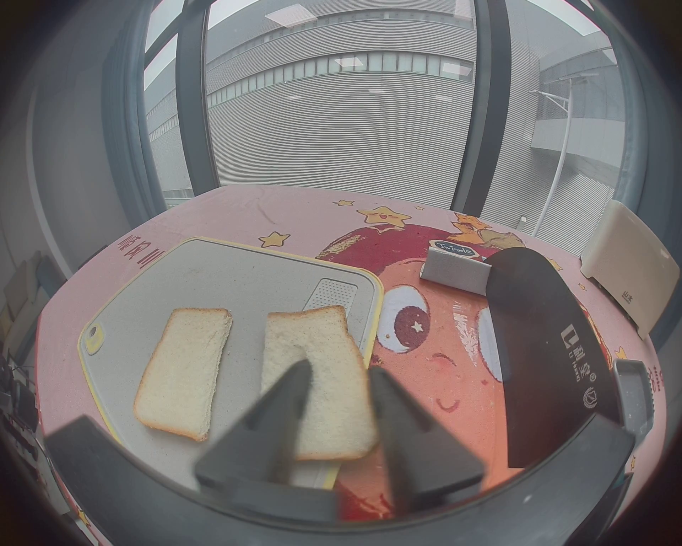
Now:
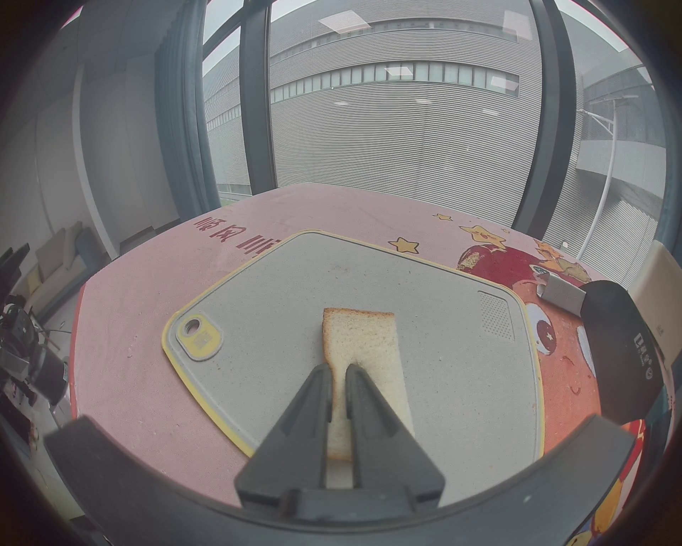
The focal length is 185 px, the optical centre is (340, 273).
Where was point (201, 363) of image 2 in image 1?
[92, 356]
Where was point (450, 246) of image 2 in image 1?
[326, 233]
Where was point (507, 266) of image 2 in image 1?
[392, 246]
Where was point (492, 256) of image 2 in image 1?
[377, 236]
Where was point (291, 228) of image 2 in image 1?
[183, 238]
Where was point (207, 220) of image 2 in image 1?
[128, 239]
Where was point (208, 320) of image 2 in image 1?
[101, 326]
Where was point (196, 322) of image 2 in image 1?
[95, 328]
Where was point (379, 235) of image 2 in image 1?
[254, 232]
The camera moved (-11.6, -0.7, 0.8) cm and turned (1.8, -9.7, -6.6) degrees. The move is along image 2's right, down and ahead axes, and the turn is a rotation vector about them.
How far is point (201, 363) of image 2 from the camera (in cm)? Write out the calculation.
Match in image 1: (92, 356)
Lens distortion: too large to triangulate
Depth ≈ 9.0 cm
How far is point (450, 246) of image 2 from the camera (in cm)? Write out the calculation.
Match in image 1: (326, 233)
Lens distortion: too large to triangulate
Depth ≈ 21.7 cm
